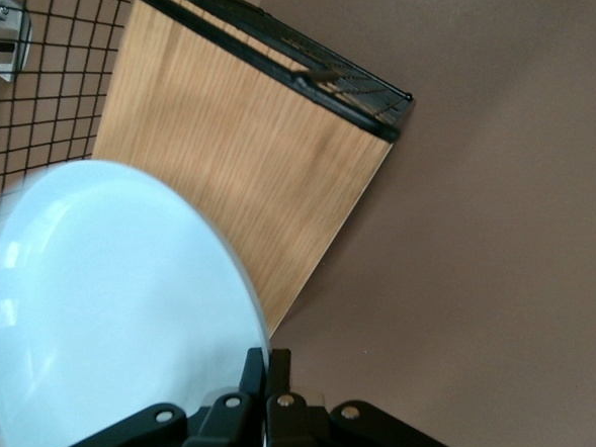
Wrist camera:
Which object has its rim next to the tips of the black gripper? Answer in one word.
Plate

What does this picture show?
A black gripper is at the rim of a pale blue plate, with a wood-grain panel and black wire mesh behind it on a plain brownish surface.

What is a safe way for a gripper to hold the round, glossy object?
Gently pinch its rim

How far apart are the point seen at <232, 155> and the point at <269, 322> in real space, point to point, in cm?
Around 10.1 cm, point to point.

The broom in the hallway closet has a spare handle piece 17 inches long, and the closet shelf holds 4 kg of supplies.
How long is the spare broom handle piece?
The spare broom handle piece is 17 inches long.

Give me the direct distance from the plate seen at <119, 305> to the point at <148, 171>. (Unit: cm)
About 8.1 cm apart.

